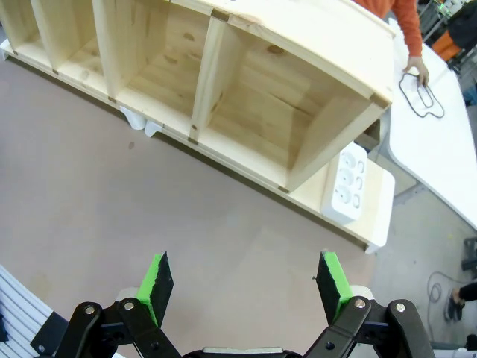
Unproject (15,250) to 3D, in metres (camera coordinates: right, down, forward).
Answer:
(-0.426, 0.125, 0.378)

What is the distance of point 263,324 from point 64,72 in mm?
659

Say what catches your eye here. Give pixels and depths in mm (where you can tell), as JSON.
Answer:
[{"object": "white side table", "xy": [439, 148], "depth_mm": 837}, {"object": "cable", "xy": [420, 95]}]

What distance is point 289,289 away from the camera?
490 mm

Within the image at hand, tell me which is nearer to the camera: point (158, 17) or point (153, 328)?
point (153, 328)

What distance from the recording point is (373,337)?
0.087 metres

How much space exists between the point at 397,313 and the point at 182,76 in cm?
55.3

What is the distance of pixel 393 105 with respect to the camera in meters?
0.838

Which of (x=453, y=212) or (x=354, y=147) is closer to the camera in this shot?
(x=354, y=147)

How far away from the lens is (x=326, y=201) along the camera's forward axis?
49.5cm

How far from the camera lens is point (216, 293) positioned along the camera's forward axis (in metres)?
0.456

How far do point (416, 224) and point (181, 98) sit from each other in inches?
82.38

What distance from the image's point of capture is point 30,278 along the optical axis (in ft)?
1.212

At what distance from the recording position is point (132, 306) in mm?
90

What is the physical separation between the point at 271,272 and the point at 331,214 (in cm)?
15.8

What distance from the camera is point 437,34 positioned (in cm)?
244.4

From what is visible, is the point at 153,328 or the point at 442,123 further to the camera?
the point at 442,123

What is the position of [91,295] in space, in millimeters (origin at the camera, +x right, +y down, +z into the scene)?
(-257, 192, 396)
